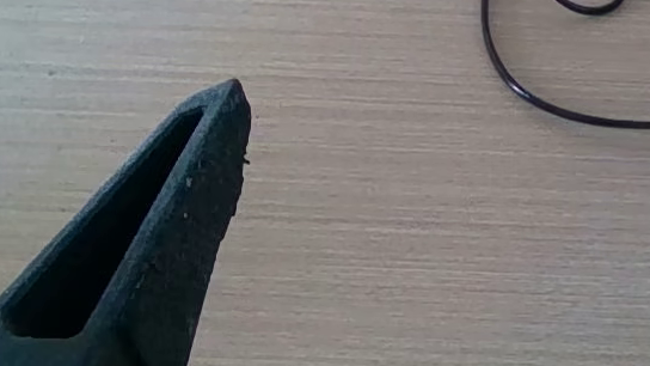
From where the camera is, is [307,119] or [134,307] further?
[307,119]

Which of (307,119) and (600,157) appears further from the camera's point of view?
(307,119)

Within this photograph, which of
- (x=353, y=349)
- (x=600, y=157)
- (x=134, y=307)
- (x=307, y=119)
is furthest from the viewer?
(x=307, y=119)

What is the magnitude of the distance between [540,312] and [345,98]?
123 millimetres

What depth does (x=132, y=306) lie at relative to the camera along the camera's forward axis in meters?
0.084

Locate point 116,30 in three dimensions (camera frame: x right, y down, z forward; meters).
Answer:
(-0.091, -0.069, 0.369)

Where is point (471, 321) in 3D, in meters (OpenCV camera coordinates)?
(0.053, 0.049, 0.274)

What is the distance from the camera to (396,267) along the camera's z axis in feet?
0.946

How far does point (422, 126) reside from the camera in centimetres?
32.0

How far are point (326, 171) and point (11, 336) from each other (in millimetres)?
237

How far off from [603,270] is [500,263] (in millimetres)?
39

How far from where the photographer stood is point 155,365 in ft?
0.296

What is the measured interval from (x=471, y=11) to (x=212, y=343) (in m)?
0.183

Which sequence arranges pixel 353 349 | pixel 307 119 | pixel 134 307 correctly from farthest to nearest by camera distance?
1. pixel 307 119
2. pixel 353 349
3. pixel 134 307

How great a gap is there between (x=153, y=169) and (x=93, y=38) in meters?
0.285

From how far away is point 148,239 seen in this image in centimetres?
9.0

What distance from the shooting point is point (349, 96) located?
0.333 metres

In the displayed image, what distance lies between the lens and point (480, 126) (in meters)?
0.316

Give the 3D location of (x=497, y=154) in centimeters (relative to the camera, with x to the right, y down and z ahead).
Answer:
(7.0, -1.1, 30.7)

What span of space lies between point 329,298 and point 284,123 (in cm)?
8.1

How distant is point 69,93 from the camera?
13.85 inches

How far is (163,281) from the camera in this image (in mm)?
92
